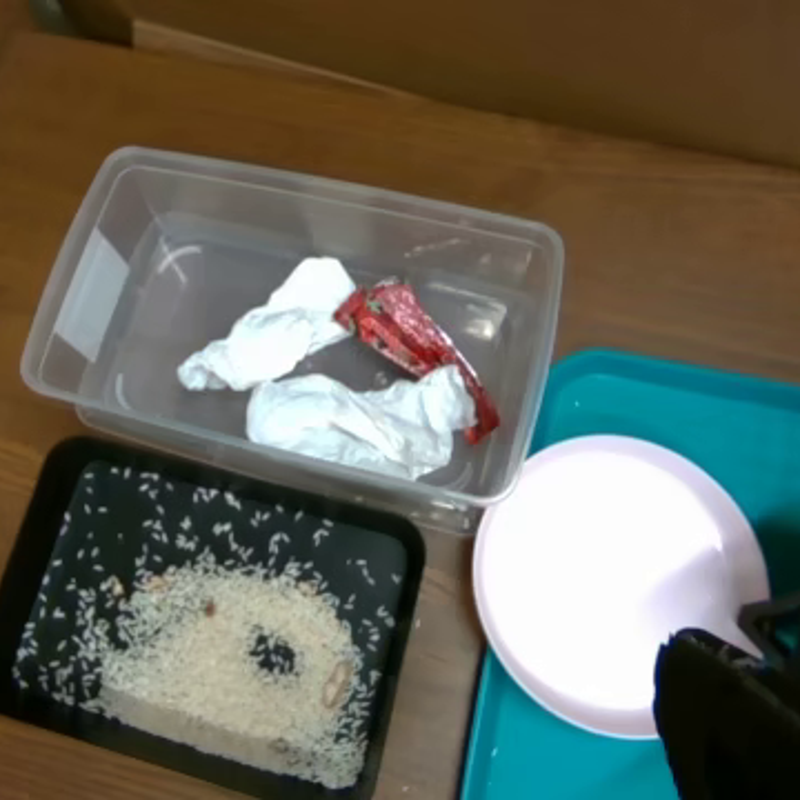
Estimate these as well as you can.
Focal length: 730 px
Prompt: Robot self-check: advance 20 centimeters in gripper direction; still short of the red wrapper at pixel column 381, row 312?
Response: Yep.

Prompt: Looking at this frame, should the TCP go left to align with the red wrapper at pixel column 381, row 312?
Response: Nope.

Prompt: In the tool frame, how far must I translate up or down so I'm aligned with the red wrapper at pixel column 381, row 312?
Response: 9.9 centimeters down.

